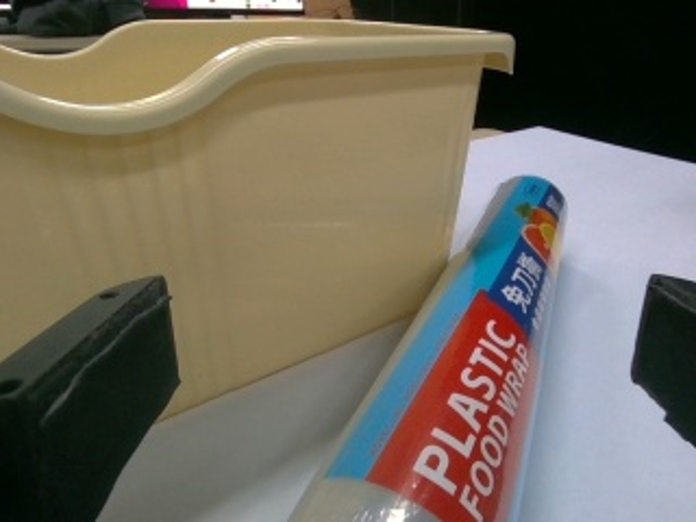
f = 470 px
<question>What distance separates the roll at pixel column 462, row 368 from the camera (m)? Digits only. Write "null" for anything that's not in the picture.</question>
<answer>0.159</answer>
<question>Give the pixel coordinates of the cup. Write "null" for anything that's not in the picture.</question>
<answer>null</answer>
